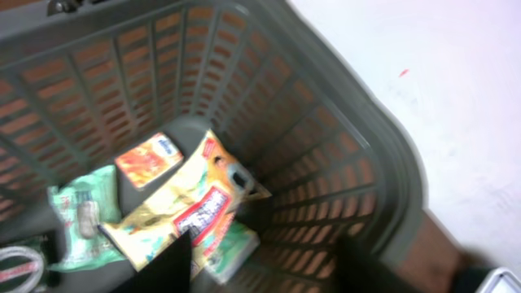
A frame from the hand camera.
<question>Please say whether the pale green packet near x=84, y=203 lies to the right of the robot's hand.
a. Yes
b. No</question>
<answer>b</answer>
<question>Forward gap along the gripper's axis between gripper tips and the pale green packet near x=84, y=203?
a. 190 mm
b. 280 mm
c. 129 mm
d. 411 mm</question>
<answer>a</answer>
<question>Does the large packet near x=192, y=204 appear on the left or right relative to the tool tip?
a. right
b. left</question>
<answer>b</answer>
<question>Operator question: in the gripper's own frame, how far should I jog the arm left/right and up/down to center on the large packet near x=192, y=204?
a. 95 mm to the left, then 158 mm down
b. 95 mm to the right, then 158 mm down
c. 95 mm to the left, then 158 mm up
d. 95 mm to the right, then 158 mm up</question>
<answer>a</answer>
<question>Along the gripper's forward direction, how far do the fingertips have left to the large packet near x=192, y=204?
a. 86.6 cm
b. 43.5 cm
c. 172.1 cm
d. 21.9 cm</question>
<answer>d</answer>
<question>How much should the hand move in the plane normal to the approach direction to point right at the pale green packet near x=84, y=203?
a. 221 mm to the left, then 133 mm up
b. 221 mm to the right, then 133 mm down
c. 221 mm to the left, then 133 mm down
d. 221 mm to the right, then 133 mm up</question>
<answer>c</answer>
